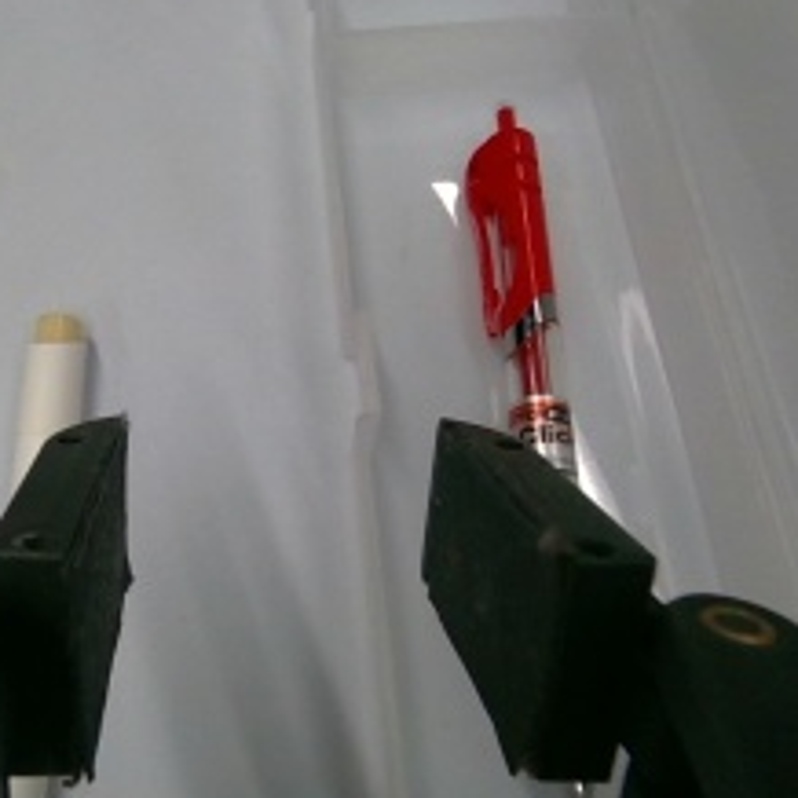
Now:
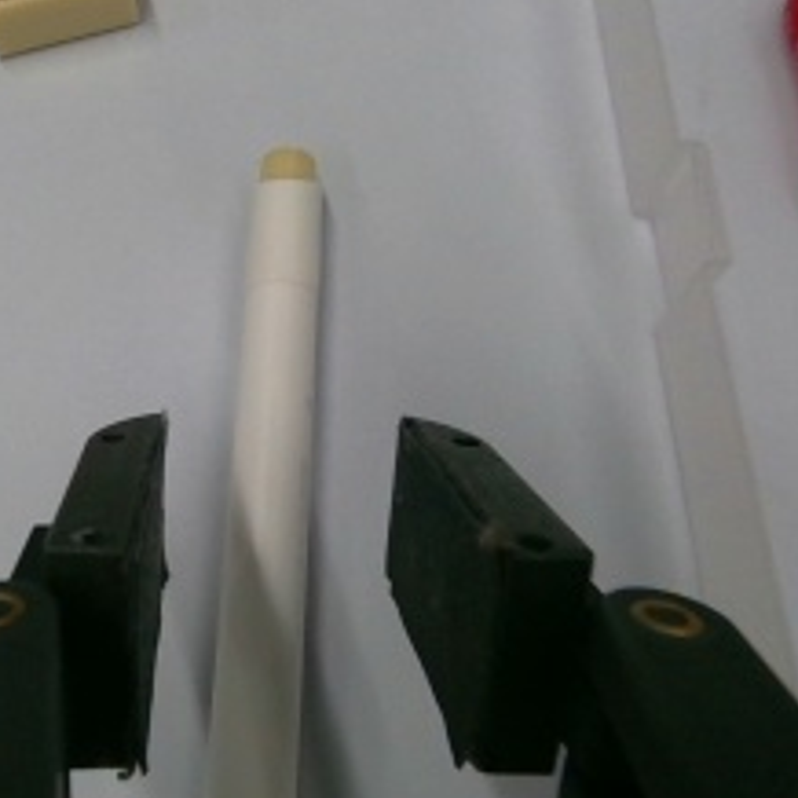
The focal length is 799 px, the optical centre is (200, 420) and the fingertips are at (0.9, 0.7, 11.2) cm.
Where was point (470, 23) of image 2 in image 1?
[224, 193]
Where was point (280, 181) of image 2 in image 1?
[50, 343]
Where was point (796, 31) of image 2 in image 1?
[468, 202]
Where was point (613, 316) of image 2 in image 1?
[322, 444]
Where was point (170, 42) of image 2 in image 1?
out of view
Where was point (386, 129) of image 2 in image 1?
[151, 288]
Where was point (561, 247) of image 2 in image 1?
[285, 386]
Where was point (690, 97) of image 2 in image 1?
[389, 252]
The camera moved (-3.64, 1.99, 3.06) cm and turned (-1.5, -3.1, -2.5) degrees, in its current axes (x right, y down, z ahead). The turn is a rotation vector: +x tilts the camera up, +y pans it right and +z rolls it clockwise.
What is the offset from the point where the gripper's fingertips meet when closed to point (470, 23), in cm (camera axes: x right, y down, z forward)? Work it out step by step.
In image 1: (224, 193)
Lens distortion: small
With the camera's turn undone = (224, 193) rotated by (1.5, 3.1, 2.5) degrees = (278, 172)
Parallax in x = 278 - 470 = -192 px
Pixels from centre = 278 - 200 = 78 px
Depth = (focal length · move right - pixels from centre · move ahead) / parallax = (799 · (-3.64) - 78 · 3.06) / (-192) = (-2908.36 - 238.68) / (-192) = -3147.04 / (-192) = 16.4 cm
Right of the camera = (x - centre x) · depth / focal length = (470 - 200) · 16.4 / 799 = 5.5 cm
Down from the camera = (y - centre y) · depth / focal length = (23 - 420) · 16.4 / 799 = -8.1 cm
Offset = (right, down, depth) - fingertips = (5.5, -8.1, 16.4) - (0.9, 0.7, 11.2) = (4.6, -8.8, 5.2) cm
Would the fingertips close on that exact spot? no
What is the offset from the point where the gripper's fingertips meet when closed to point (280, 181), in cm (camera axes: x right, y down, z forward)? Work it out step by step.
In image 1: (50, 343)
Lens distortion: small
With the camera's turn undone = (50, 343) rotated by (1.5, 3.1, 2.5) degrees = (98, 317)
Parallax in x = 98 - 280 = -182 px
Pixels from centre = 98 - 200 = -102 px
Depth = (focal length · move right - pixels from centre · move ahead) / parallax = (799 · (-3.64) - (-102) · 3.06) / (-182) = (-2908.36 - (-312.12)) / (-182) = -2596.24 / (-182) = 14.3 cm
Right of the camera = (x - centre x) · depth / focal length = (280 - 200) · 14.3 / 799 = 1.4 cm
Down from the camera = (y - centre y) · depth / focal length = (181 - 420) · 14.3 / 799 = -4.3 cm
Offset = (right, down, depth) - fingertips = (1.4, -4.3, 14.3) - (0.9, 0.7, 11.2) = (0.5, -5.0, 3.1) cm
Would the fingertips close on that exact spot? no
